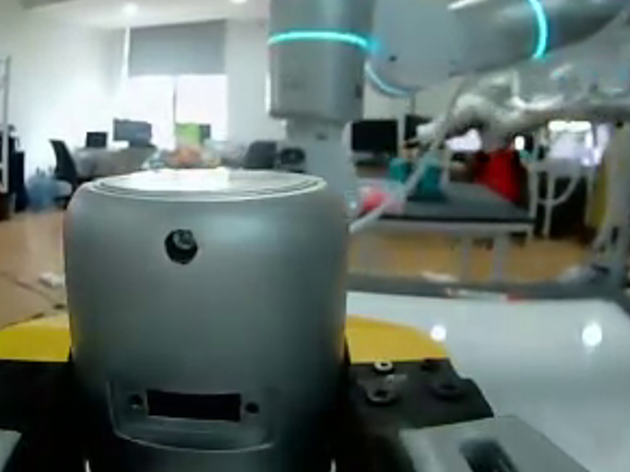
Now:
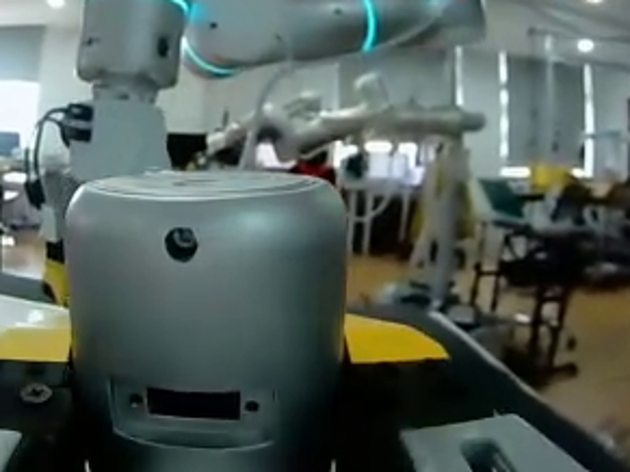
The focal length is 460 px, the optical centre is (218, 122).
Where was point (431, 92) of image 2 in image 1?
[612, 74]
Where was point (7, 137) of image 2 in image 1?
[197, 129]
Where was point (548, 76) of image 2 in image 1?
out of view
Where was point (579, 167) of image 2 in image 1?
out of view
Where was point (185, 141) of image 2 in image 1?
[375, 127]
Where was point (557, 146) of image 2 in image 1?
out of view
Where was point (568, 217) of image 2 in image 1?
out of view
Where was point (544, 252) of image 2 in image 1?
out of view
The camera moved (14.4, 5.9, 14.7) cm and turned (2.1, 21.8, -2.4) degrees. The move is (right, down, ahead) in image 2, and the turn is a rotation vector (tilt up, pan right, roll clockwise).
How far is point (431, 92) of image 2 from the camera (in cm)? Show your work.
In image 1: (612, 74)
Lens distortion: too large to triangulate
Depth by eye ≈ 429.8 cm
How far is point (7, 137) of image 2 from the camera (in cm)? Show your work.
In image 1: (197, 129)
Lens distortion: too large to triangulate
Depth by eye ≈ 463.3 cm
